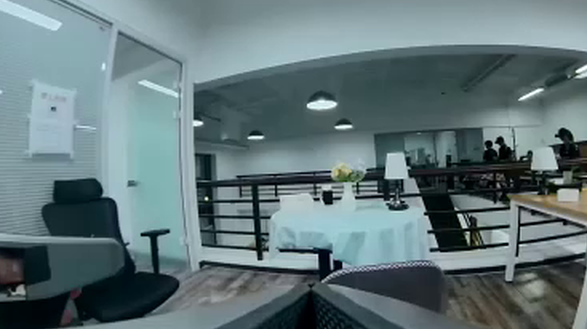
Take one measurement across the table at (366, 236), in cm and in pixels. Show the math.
Real size ≈ 87.7 cm
Endpoints: (271, 230), (427, 240)
Size in pixels = √((427 − 271)² + (240 − 230)²) = 156 px
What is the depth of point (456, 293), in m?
1.61
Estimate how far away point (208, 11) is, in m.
2.62
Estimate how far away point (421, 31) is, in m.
2.06
